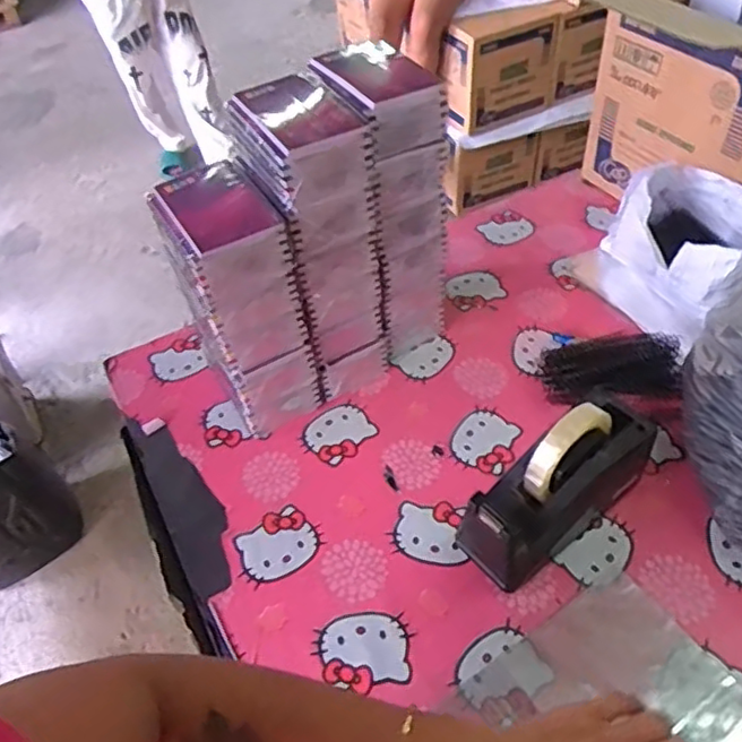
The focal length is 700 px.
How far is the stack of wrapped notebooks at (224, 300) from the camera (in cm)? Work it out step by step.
Edge pixels: (198, 169), (297, 416)
Real size ≈ 28.8 cm
Apparent size = √((297 - 198)² + (416 - 169)²) = 266 px
Depth = focal length · real size / apparent size = 700 · 28.8 / 266 = 75.8 cm
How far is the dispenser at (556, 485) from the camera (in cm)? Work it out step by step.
Edge pixels: (478, 567), (646, 418)
Real size ≈ 21.9 cm
Apparent size = √((646 - 478)² + (567 - 418)²) = 225 px
Depth = focal length · real size / apparent size = 700 · 21.9 / 225 = 68.1 cm
